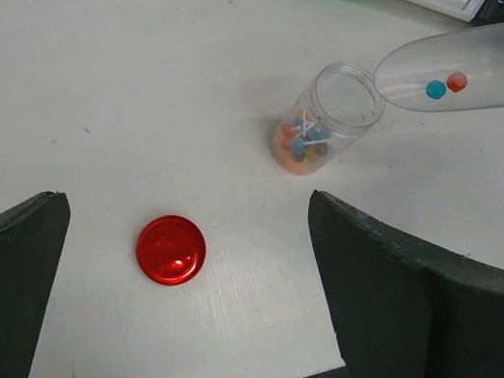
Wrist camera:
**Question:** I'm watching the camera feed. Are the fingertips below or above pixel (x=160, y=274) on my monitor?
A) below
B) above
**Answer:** B

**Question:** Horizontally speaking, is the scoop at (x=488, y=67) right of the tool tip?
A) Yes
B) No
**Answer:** A

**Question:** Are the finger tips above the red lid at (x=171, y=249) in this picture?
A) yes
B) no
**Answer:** A

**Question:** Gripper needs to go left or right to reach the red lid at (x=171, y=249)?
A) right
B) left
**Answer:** B

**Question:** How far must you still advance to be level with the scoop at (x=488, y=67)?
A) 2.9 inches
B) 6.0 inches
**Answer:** B

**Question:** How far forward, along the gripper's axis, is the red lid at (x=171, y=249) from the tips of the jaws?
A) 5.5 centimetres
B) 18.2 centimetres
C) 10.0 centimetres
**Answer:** C

